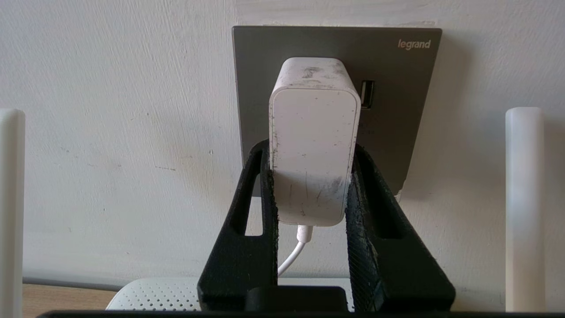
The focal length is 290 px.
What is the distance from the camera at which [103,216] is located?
0.211 metres

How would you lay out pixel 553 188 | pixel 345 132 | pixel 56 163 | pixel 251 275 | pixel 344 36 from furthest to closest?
pixel 56 163
pixel 553 188
pixel 344 36
pixel 345 132
pixel 251 275

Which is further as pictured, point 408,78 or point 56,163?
point 56,163

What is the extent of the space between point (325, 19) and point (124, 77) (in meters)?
0.112

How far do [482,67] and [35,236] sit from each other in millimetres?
325

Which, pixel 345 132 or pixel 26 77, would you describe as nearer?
pixel 345 132

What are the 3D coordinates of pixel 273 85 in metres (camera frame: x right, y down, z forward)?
(-0.004, -0.038, 0.140)

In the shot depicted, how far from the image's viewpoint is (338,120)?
0.099 m

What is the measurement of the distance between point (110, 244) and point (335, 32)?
0.222m

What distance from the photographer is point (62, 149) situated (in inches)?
7.39

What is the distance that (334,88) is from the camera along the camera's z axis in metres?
0.095

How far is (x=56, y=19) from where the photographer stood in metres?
0.149

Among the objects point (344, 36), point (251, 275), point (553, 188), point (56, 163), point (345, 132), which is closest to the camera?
point (251, 275)

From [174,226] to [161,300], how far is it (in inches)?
1.97

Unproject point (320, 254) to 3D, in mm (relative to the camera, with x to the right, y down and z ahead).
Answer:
(27, 62, 198)

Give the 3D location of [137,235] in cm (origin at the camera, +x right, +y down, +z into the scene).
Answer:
(-10.9, 5.4, 21.6)

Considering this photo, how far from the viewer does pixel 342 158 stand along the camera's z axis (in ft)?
0.348

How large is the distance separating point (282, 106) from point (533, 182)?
121 millimetres

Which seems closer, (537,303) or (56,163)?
(537,303)

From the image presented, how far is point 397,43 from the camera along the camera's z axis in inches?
4.97

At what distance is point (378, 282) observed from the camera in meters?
0.069

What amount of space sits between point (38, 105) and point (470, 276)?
0.977 feet

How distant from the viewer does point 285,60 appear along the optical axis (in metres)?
0.134
